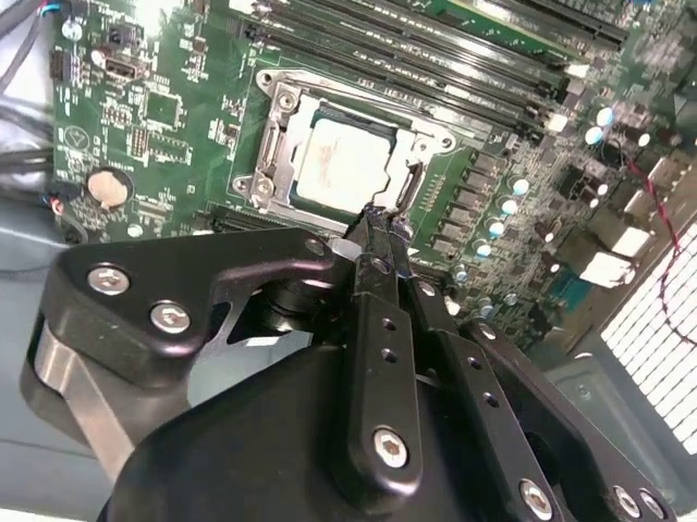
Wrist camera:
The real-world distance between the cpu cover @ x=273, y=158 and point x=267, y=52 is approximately 5cm.
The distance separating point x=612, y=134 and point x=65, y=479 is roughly 28cm.
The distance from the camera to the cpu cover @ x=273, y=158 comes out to 22cm.
